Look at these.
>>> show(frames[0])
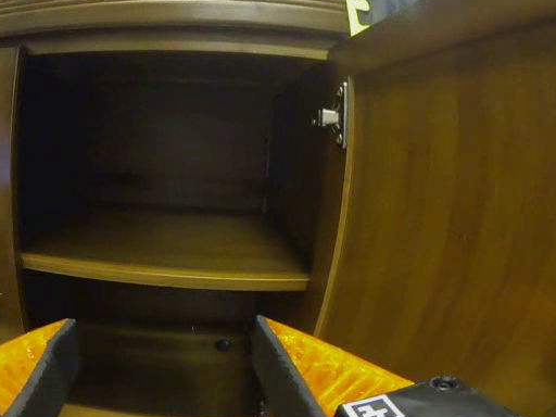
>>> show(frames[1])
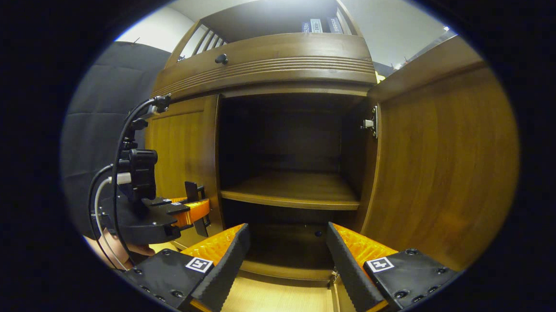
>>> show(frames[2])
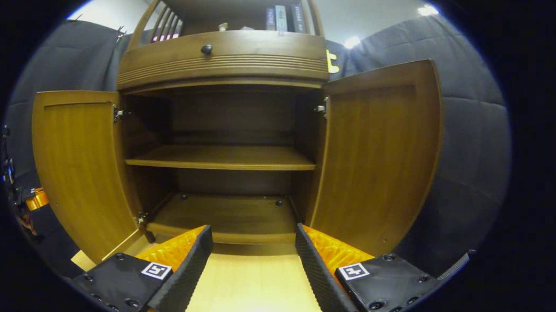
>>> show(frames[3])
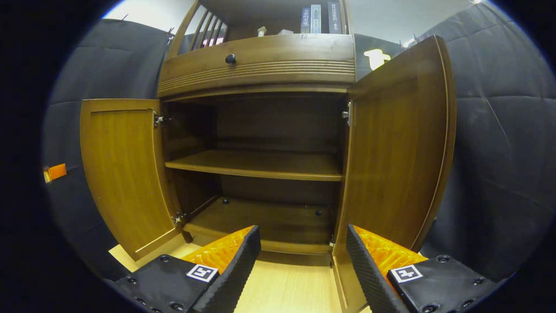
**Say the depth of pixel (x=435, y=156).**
3.5 inches from the camera.

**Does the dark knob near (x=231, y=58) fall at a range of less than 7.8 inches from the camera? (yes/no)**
No.

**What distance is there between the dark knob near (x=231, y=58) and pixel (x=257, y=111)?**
My estimate is 15.3 inches.

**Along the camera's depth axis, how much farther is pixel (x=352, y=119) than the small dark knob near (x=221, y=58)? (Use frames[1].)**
4.8 inches behind.

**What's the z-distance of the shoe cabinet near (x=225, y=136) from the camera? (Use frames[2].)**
It's 27.2 inches away.

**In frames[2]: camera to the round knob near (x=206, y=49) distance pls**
Around 10.9 inches.

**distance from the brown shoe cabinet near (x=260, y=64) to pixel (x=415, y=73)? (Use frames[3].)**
About 13.0 inches apart.

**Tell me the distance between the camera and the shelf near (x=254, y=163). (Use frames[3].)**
Somewhere near 19.9 inches.

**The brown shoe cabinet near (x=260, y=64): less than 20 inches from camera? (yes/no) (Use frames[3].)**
Yes.

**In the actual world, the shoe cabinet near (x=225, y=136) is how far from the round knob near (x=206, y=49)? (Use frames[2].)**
Best guess: 17.8 inches.

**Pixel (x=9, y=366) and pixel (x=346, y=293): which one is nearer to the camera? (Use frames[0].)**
Pixel (x=9, y=366) is in front.

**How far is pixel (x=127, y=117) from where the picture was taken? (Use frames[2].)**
It's 13.1 inches away.

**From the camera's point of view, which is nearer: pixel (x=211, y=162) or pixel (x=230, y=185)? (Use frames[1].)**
Pixel (x=211, y=162) is the nearer one.

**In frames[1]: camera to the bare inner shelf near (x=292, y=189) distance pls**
12.9 inches from the camera.

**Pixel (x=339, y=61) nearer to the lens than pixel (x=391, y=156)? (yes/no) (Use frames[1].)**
No.

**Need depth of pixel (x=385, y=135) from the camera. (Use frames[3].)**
Depth: 6.9 inches.

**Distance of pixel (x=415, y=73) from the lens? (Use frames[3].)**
Looks like 4.0 inches.

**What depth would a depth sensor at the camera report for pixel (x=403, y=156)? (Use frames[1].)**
Estimated at 5.0 inches.

